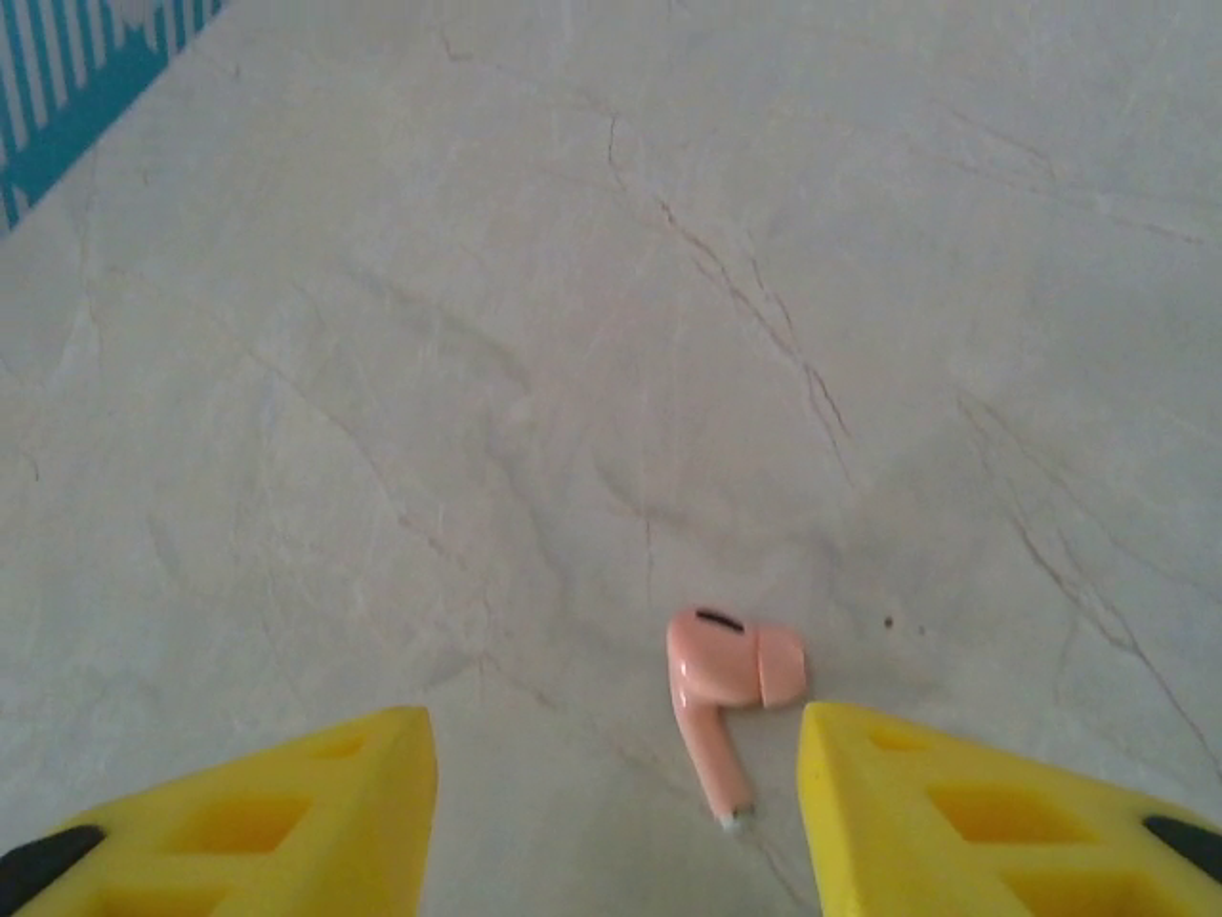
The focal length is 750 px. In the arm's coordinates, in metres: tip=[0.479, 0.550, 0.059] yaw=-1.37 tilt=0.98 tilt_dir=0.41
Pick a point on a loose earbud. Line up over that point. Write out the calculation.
Loose earbud: pixel (722, 698)
Spot straight below the gripper: (676, 770)
Error right in the picture ≈ 0.010 m
Error up in the picture ≈ 0.009 m
Picture right, in the arm's axes = (cos(yaw), sin(yaw)) = (cos(-1.37), sin(-1.37)) = (0.199, -0.980)
Picture up, in the arm's axes = (-sin(yaw), cos(yaw)) = (0.980, 0.199)
Move = error right × picture right + error up × picture up = 0.010 × (0.199, -0.980) + 0.009 × (0.980, 0.199) = (0.011, -0.008) m
New position = tip + move = (0.479, 0.550) + (0.011, -0.008) = (0.490, 0.542) m
Length of the move = √(0.011² + (-0.008)²) = 0.014 m
Lined up to begin with (within 0.02 m)? 0.014 < 0.02, so yes
